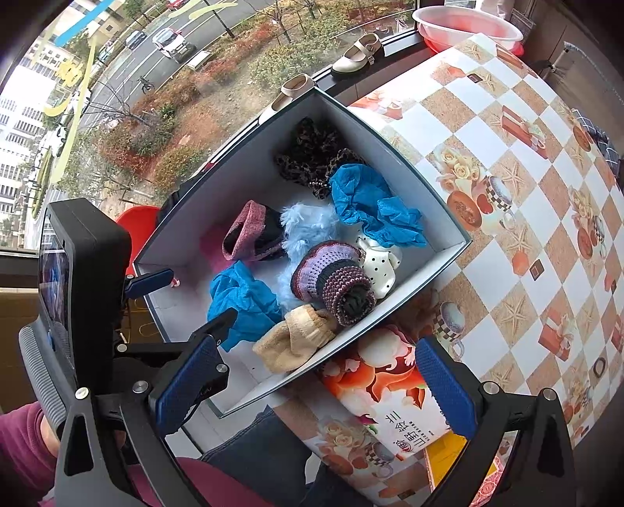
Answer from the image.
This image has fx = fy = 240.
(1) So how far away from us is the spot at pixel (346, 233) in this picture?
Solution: 26.0 centimeters
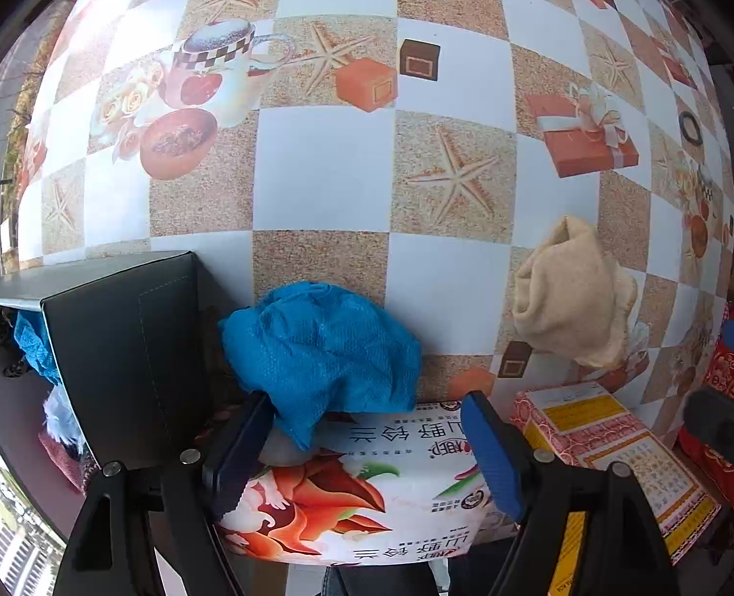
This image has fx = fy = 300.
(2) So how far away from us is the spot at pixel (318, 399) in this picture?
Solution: 10.2 centimeters
